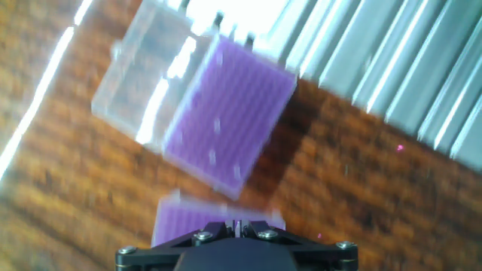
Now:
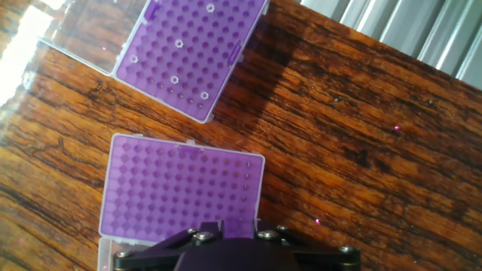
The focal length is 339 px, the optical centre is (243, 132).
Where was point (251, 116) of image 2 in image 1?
[273, 182]
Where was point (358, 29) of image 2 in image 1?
[367, 110]
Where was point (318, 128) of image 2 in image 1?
[330, 193]
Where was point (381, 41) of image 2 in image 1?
[387, 120]
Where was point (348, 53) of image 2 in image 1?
[358, 129]
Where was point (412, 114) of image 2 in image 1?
[411, 185]
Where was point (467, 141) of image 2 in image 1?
[458, 209]
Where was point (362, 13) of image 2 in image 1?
[371, 95]
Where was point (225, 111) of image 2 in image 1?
[250, 178]
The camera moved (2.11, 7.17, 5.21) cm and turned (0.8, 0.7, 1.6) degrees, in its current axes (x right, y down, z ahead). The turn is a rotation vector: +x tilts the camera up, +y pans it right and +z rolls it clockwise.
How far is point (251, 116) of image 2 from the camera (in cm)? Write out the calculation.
Match in image 1: (273, 182)
Lens distortion: small
Without the rotation = (273, 182) rotated by (-0.8, -0.7, -1.6) degrees = (270, 186)
Shift in y = 186 − 116 = 70 px
Pixels from centre = 186 − 132 = 54 px
Depth = (focal length × move down − pixels from centre × move ahead) ÷ shift = (339 × 7.17 − 54 × 5.21) ÷ 70 = (2430.63 − 281.34) ÷ 70 = 2149.29 ÷ 70 = 30.7 cm
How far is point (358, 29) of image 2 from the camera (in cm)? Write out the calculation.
Match in image 1: (367, 110)
Lens distortion: small
Without the rotation = (367, 110) rotated by (-0.8, -0.7, -1.6) degrees = (362, 111)
Shift in y = 111 − 29 = 82 px
Pixels from centre = 111 − 132 = -21 px
Depth = (focal length × move down − pixels from centre × move ahead) ÷ shift = (339 × 7.17 − (-21) × 5.21) ÷ 82 = (2430.63 − (-109.41)) ÷ 82 = 2540.04 ÷ 82 = 31.0 cm
